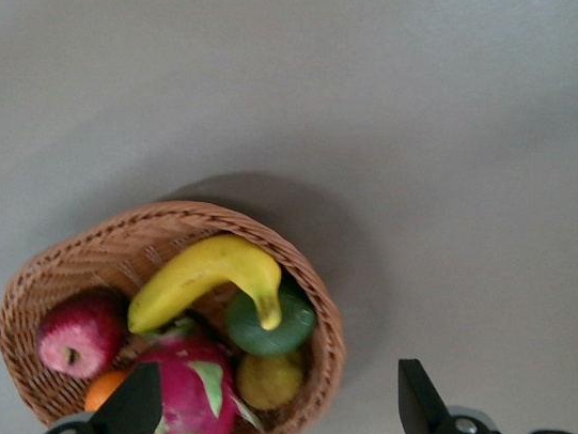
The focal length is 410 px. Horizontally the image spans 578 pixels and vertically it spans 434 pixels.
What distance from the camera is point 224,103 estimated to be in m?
0.355

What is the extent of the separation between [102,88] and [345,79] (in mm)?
217

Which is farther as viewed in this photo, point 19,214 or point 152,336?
point 19,214

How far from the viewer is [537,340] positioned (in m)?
0.357

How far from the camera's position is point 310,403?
346mm

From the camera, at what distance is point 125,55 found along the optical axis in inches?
14.24

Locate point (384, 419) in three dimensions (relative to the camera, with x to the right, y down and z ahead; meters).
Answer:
(0.098, 0.208, 0.417)

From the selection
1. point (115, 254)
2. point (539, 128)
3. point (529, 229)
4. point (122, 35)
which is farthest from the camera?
point (115, 254)

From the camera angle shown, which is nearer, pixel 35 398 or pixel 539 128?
pixel 539 128

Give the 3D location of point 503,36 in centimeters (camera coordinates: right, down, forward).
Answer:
(15.8, -13.3, 29.5)

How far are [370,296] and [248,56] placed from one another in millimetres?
236

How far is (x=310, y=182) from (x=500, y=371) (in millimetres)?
249

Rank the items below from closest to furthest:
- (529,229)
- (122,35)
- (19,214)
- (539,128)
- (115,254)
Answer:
(539,128)
(529,229)
(122,35)
(115,254)
(19,214)

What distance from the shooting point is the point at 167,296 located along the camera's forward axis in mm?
361

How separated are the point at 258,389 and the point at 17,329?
0.242 m

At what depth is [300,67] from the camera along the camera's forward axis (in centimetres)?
33.4

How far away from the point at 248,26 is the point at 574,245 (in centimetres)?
32.0

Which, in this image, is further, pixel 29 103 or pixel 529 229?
pixel 29 103

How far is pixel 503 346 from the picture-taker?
36.6cm

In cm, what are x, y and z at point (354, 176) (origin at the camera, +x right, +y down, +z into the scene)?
(5.6, -3.4, 35.0)

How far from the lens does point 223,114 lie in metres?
0.359

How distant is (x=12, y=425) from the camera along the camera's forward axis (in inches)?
21.01

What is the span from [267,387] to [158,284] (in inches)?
5.06
